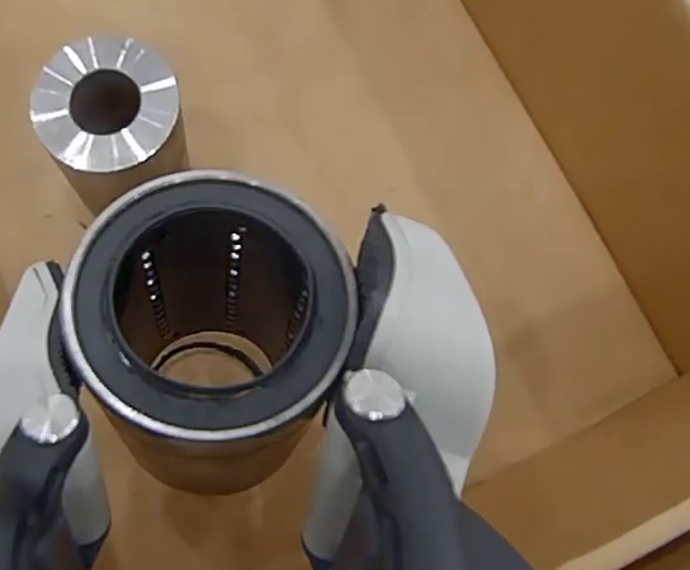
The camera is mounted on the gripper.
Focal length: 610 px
### Compare the depth of the point at column 576, row 272 and the metal sleeve near column 108, row 119; which is closer to the camera?
A: the point at column 576, row 272 B: the metal sleeve near column 108, row 119
B

### Distance of the point at column 58, row 36 from the lens?
A: 38.4 centimeters B: 19.0 centimeters C: 77.8 centimeters
B

### Looking at this photo, what's the depth of the point at column 611, row 504?
A: 14.2 centimeters B: 63.4 centimeters C: 30.0 centimeters
A

### So is the point at column 112, row 28 further from the camera than 44 centimeters, would you say?
A: No B: Yes
A

### Is the point at column 577, row 15 further back in the scene than the point at column 156, row 403?
A: No B: Yes
B

